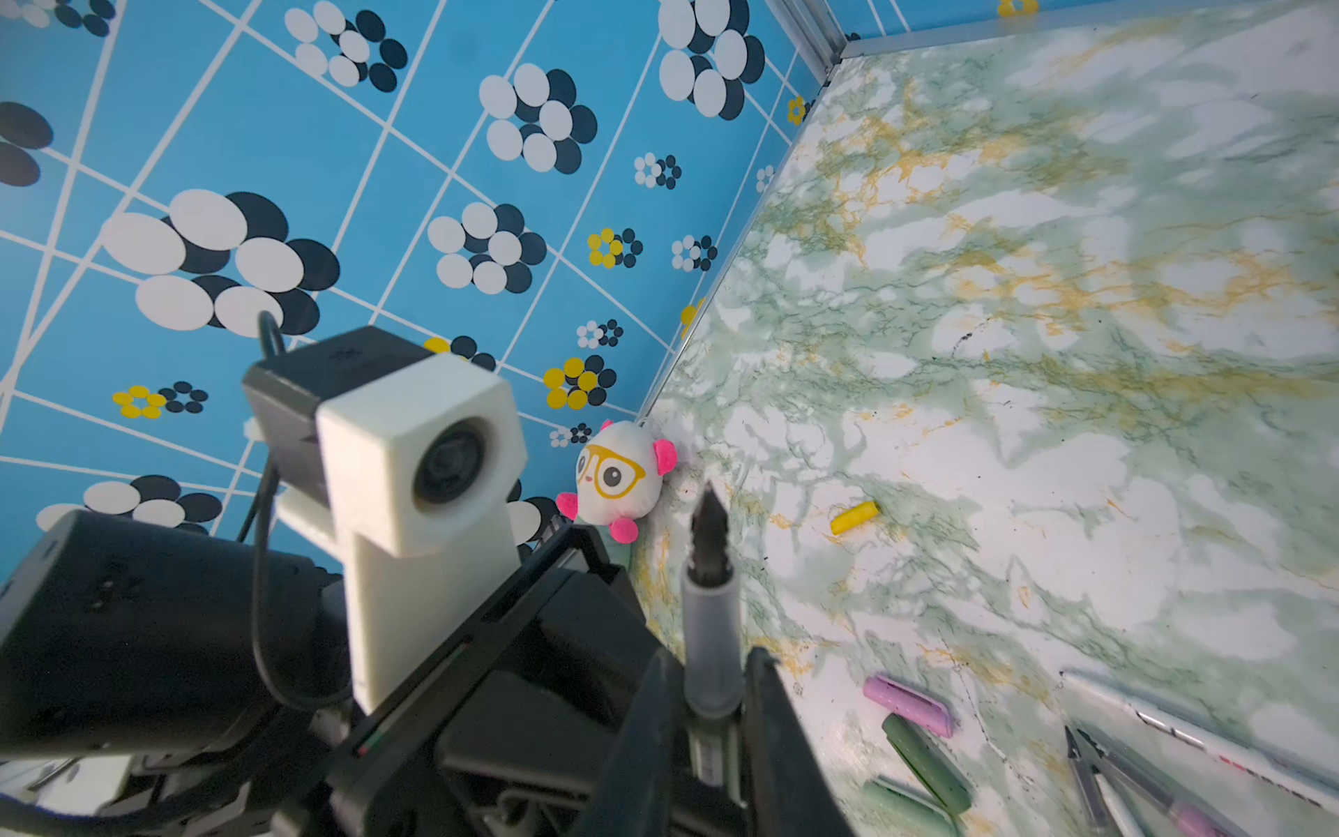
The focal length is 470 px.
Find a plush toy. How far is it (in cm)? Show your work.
Position in the image: (625, 460)
Edge pixels: (578, 458), (656, 500)
Span in pixels = √((656 − 578)² + (500 − 458)²) = 89 px
Actual span ≈ 9.9 cm
Distance from the camera = focal length × actual span ÷ span in pixels = 470 × 9.9 ÷ 89 = 52.3 cm
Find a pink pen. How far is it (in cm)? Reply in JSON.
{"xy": [904, 702], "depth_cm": 30.7}
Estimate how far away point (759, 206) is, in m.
0.60
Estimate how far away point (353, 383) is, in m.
0.10
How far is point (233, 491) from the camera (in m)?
0.48
